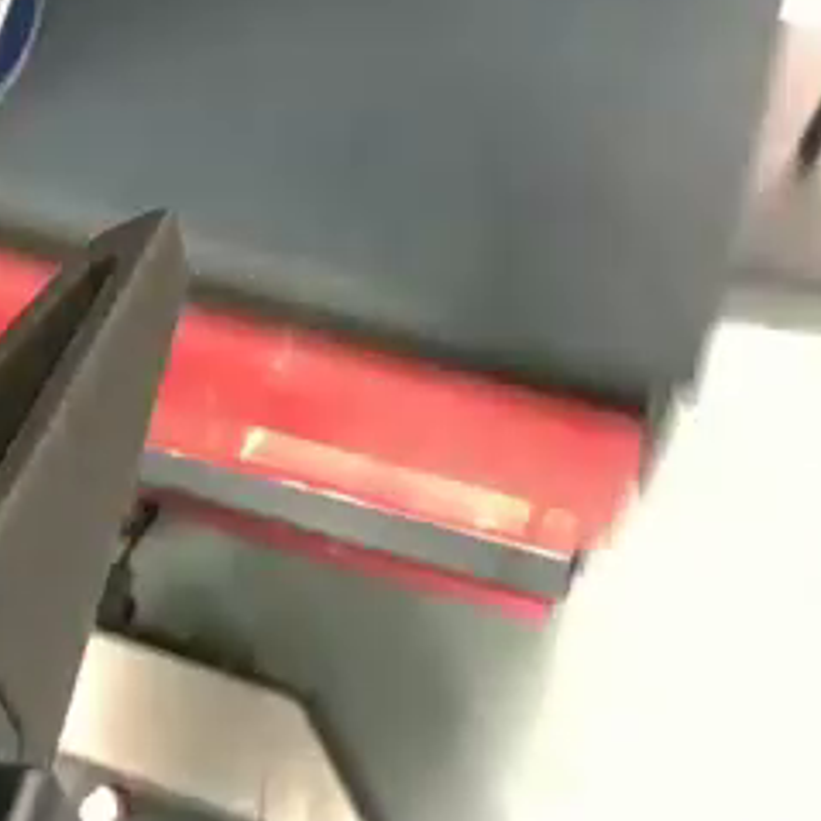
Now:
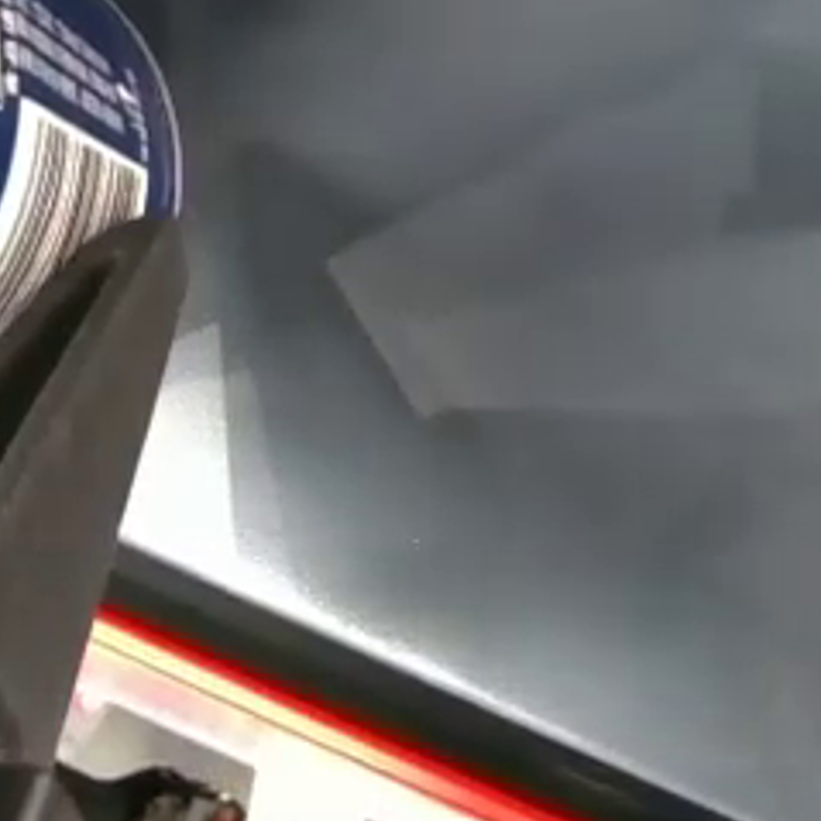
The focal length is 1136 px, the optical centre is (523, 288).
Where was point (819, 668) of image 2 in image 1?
[517, 180]
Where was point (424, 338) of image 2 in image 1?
[241, 31]
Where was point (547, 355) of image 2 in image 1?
[320, 28]
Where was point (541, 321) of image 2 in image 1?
[314, 10]
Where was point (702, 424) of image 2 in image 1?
[423, 51]
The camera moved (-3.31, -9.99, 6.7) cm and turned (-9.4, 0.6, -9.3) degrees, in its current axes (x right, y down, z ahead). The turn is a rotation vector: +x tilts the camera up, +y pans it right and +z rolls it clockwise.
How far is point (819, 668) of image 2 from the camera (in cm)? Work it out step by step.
Match in image 1: (517, 180)
Lens distortion: small
Corrected for the turn = (517, 180) rotated by (9.4, -0.6, 9.3) degrees = (538, -12)
Disparity in y = -12 − 668 = -680 px
Pixels from centre = -12 − 288 = -300 px
Depth = (focal length × move down − pixels from centre × move ahead) ÷ disparity = (1136 × (-9.99) − (-300) × 6.7) ÷ (-680) = (-11348.64 − (-2010)) ÷ (-680) = -9338.64 ÷ (-680) = 13.7 cm
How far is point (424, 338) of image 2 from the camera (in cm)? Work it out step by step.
Match in image 1: (241, 31)
Lens distortion: small
Corrected for the turn = (241, 31) rotated by (9.4, -0.6, 9.3) degrees = (276, -221)
Disparity in y = -221 − 338 = -559 px
Pixels from centre = -221 − 288 = -509 px
Depth = (focal length × move down − pixels from centre × move ahead) ÷ disparity = (1136 × (-9.99) − (-509) × 6.7) ÷ (-559) = (-11348.64 − (-3410.3)) ÷ (-559) = -7938.34 ÷ (-559) = 14.2 cm
